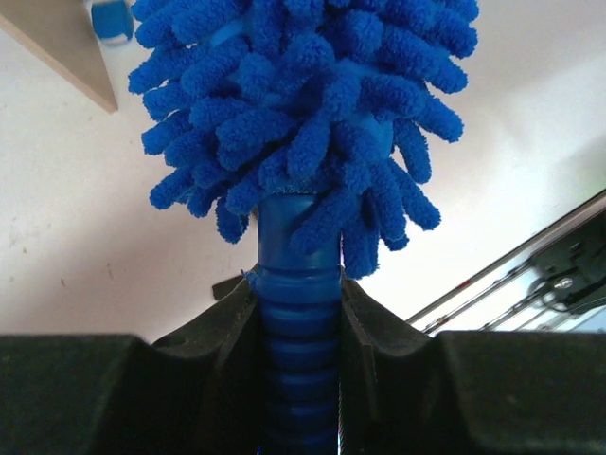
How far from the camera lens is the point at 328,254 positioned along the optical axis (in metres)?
0.106

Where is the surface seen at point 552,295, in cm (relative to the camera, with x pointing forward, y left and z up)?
(37.2, -25.2, -6.9)

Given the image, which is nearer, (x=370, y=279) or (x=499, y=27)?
(x=370, y=279)

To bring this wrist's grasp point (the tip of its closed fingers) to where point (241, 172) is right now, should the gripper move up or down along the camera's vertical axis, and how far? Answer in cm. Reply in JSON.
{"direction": "up", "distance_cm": 3.3}

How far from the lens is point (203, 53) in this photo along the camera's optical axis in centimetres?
9.5

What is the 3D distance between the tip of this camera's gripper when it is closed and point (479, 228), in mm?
306

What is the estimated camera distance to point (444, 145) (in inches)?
15.99

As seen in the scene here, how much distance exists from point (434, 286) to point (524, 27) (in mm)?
312

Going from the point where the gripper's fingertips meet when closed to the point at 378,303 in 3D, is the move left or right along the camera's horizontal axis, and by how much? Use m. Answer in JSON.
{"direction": "right", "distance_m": 0.022}

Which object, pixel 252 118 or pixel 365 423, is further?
pixel 252 118

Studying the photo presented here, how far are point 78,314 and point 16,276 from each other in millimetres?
90

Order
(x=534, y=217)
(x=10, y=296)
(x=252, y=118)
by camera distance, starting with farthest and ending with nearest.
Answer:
(x=10, y=296) → (x=534, y=217) → (x=252, y=118)

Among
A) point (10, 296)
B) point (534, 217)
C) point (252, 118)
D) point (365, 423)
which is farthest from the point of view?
point (10, 296)

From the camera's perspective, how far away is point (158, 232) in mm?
417

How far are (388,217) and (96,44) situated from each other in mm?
503

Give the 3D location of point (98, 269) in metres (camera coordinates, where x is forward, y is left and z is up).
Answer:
(0.417, 0.230, -0.048)

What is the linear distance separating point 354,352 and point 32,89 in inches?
21.66

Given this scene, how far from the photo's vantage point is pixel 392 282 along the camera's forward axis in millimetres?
389

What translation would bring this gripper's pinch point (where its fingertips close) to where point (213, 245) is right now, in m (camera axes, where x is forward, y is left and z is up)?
(0.261, 0.097, -0.003)

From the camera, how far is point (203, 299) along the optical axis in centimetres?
40.2

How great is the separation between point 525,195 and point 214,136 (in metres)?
0.392

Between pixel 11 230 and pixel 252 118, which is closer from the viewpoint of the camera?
pixel 252 118

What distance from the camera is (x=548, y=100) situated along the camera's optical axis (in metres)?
0.404

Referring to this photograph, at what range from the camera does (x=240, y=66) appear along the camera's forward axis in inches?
3.57

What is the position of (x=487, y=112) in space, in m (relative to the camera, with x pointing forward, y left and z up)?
(0.408, -0.203, 0.127)

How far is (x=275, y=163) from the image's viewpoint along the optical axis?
9.2 cm

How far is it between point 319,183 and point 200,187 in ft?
0.121
